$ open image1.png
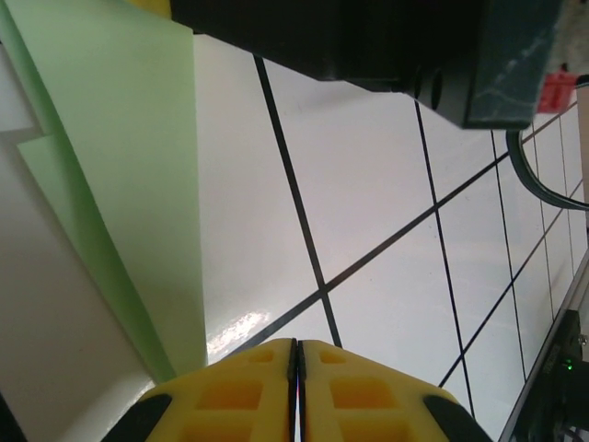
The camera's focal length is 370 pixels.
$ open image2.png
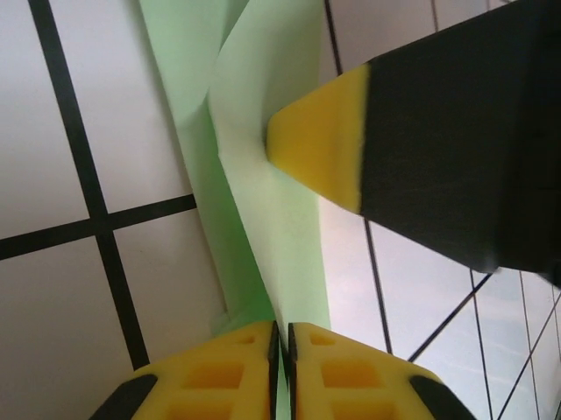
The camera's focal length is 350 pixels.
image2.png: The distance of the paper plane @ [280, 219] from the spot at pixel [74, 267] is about fifty-nine millimetres.
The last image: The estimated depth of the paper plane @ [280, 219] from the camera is one hundred twelve millimetres.
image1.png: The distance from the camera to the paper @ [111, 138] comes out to ninety-three millimetres.
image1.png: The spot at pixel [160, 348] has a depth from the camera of one hundred two millimetres.
